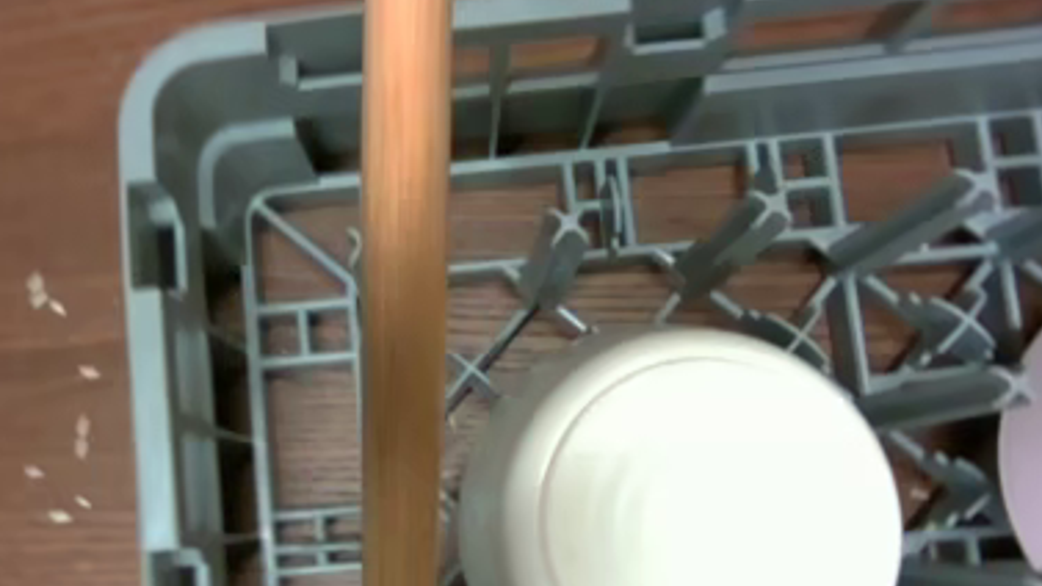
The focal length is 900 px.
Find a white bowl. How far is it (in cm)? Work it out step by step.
Pixel: (681, 532)
Opposite edges: (460, 529), (899, 529)
Span in pixels = 899 - 460 = 439 px
True span ≈ 10.9 cm
Depth = focal length · true span / span in pixels = 900 · 10.9 / 439 = 22.3 cm
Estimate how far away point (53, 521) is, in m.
0.325
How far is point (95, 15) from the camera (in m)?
0.348
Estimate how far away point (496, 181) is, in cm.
31.5
